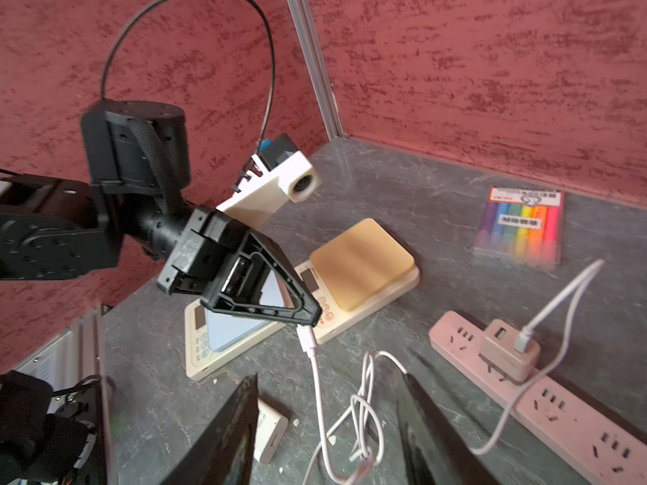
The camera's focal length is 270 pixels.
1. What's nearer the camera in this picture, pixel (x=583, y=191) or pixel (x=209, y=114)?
pixel (x=583, y=191)
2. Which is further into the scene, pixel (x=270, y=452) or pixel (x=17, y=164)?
pixel (x=17, y=164)
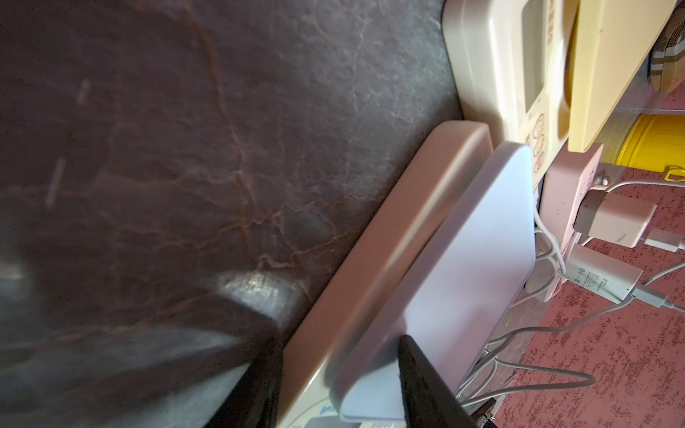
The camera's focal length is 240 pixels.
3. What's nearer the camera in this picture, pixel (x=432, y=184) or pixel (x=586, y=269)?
pixel (x=432, y=184)
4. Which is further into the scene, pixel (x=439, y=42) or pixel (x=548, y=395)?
pixel (x=548, y=395)
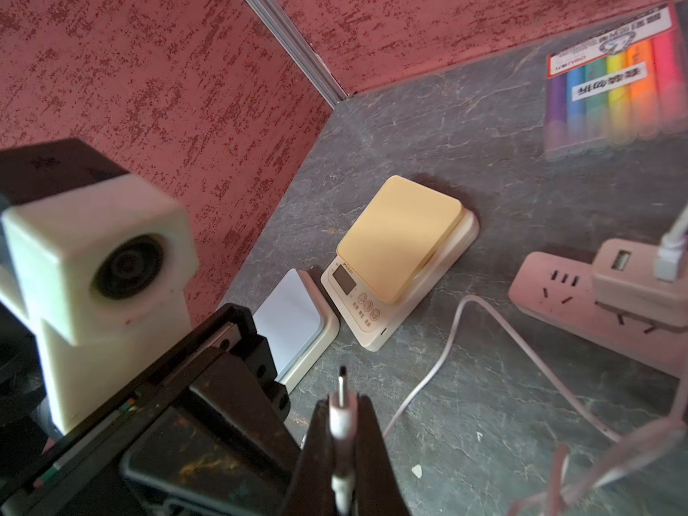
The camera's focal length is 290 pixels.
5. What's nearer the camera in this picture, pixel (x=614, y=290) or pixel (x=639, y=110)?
pixel (x=614, y=290)
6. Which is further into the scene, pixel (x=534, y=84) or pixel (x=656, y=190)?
pixel (x=534, y=84)
